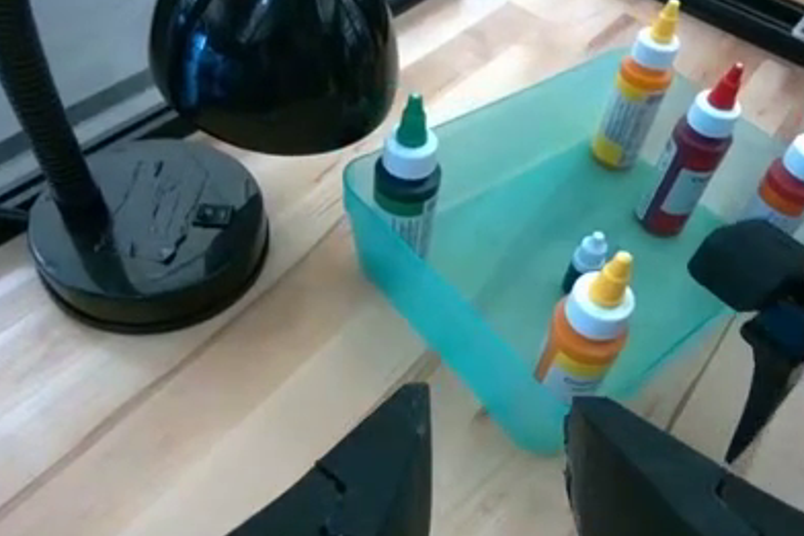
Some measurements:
Q1. Is the green cap at 411,132 the wrong answer to 'which is more to the left in this image, the green cap at 411,132 or the lamp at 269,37?'
A1. yes

Q2. Tapping the teal tray at 530,194 on its right edge sends it which way, toward the centre or away from the centre of the image?
A2. toward the centre

Q3. Once the image is turned upside down by a half-turn rotation, is the bottle at 698,146 on the left or right of the green cap at 411,132?
A3. left

Q4. If you swept your eyes up from the bottom edge of the picture, which of the green cap at 411,132 or the lamp would you come to first?
A4. the green cap

Q5. Suppose the lens faces south horizontally: is the lamp more to the west or east of the image centre?
A5. east

Q6. Panning which way, right or left, would bring the bottle at 698,146 through the centre of the view before it exits?
A6. right

